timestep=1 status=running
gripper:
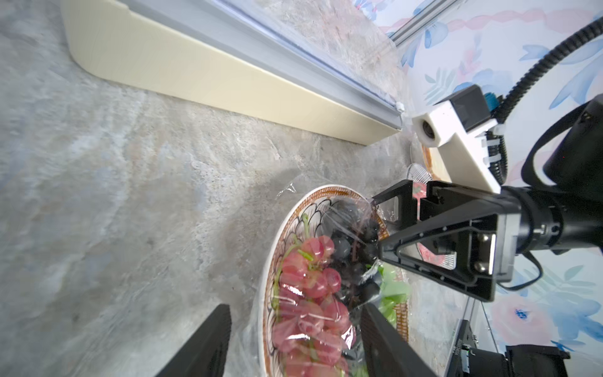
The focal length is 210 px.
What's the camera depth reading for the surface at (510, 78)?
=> approximately 53.1 cm
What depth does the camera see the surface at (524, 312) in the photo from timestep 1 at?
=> approximately 57.0 cm
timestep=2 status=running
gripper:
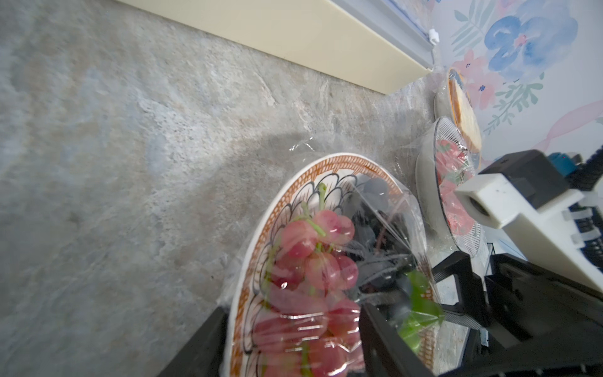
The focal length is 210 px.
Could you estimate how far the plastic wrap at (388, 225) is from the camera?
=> approximately 16.0 cm
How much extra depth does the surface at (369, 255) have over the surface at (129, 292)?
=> approximately 5.1 cm
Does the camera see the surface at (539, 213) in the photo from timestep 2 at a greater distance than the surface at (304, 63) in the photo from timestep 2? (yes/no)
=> no
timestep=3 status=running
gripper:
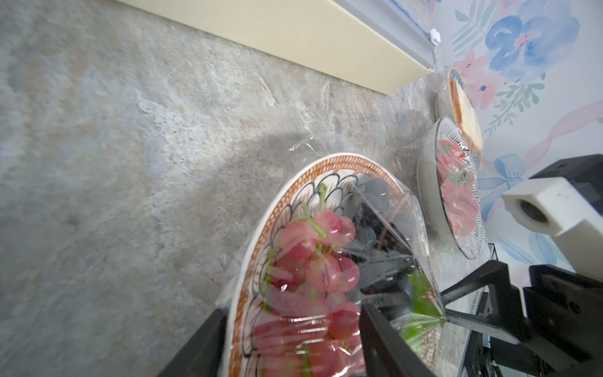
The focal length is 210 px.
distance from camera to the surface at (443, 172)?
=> approximately 27.0 cm
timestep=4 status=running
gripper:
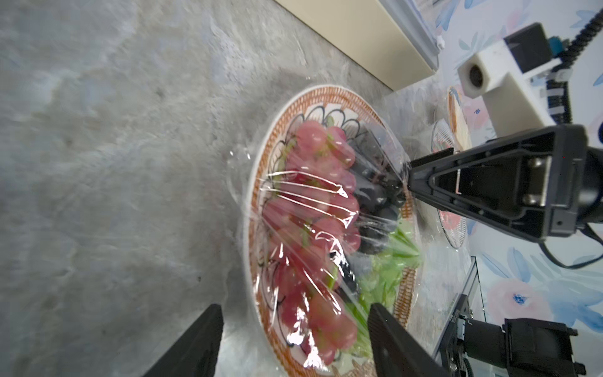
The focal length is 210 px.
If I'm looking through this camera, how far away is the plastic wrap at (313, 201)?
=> approximately 11.4 cm
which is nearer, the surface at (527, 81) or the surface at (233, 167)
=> the surface at (233, 167)
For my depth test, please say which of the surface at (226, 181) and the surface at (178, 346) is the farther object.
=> the surface at (226, 181)
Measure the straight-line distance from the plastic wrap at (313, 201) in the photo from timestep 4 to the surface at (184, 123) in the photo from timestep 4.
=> approximately 8.1 cm
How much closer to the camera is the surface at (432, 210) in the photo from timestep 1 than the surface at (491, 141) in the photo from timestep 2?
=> 31.2 cm
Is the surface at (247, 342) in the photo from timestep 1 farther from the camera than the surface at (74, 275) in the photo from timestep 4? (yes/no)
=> yes
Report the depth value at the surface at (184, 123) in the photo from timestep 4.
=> approximately 11.5 cm
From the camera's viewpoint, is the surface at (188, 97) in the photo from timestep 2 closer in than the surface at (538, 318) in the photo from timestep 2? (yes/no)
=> yes
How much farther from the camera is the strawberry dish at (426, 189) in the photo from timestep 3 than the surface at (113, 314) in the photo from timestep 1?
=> 16.7 cm
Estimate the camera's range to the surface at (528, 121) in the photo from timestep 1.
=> approximately 51.9 cm
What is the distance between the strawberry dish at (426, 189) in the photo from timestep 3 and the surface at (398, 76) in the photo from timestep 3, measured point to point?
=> approximately 13.7 cm
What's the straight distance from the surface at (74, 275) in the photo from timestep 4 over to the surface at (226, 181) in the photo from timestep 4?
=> approximately 7.3 cm
